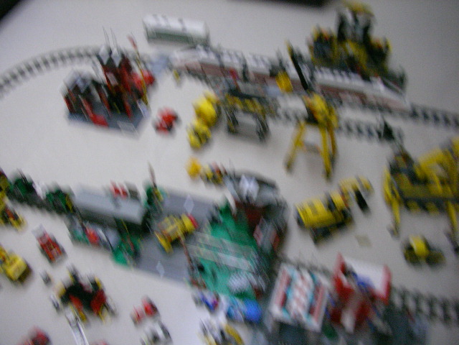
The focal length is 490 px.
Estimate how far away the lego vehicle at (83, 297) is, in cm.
120.8
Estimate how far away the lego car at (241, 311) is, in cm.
118.5
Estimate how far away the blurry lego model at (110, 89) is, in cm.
150.5
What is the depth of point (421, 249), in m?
1.190
